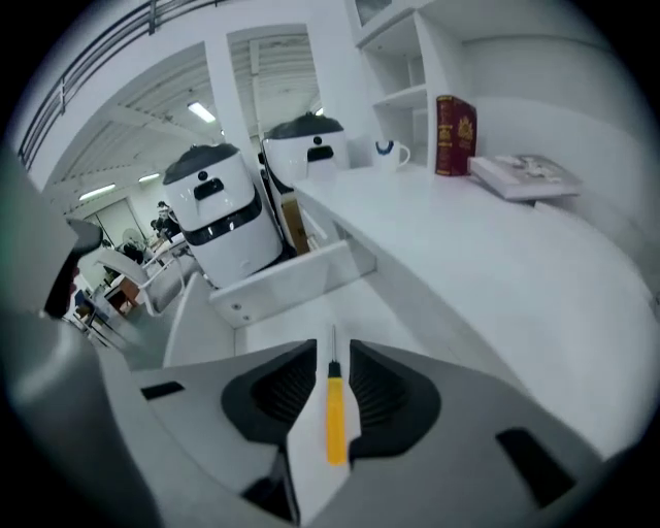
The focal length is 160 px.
[request] From this vantage point, how far off is the spot at (253, 131)?
[reply] 4196mm.
[request] How far are the spot at (253, 131) and the spot at (279, 291) from each other?
[reply] 6723mm.
[request] Which has the larger distance to the camera, the spot at (462, 180) or the spot at (294, 301)?
[reply] The spot at (462, 180).
[request] From the camera's point of view, which is nearer: the spot at (279, 291) or the spot at (256, 267)?
[reply] The spot at (279, 291).
[request] From this vantage point, how far off is the spot at (385, 308)?
[reply] 240mm.
